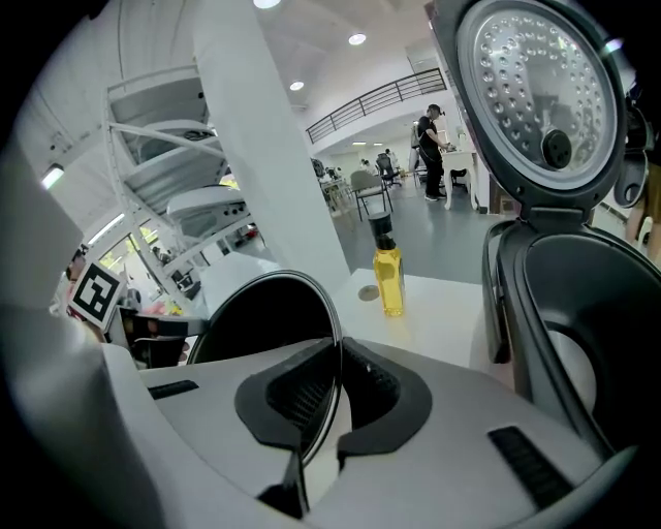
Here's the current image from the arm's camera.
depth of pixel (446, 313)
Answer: 259mm
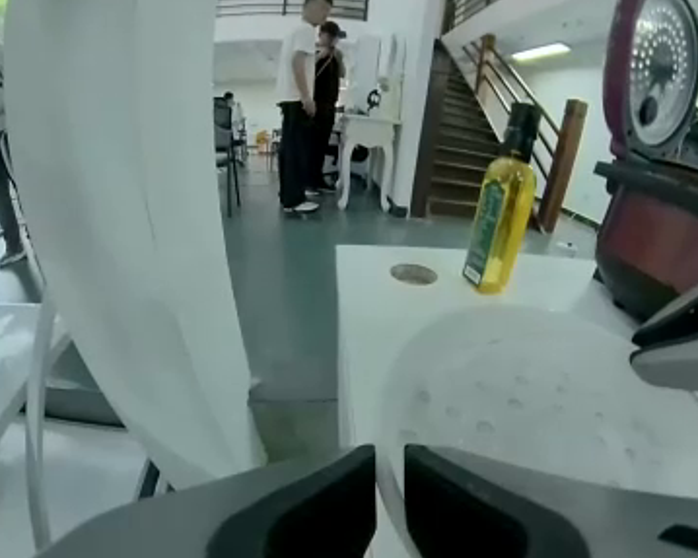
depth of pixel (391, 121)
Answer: 2220mm
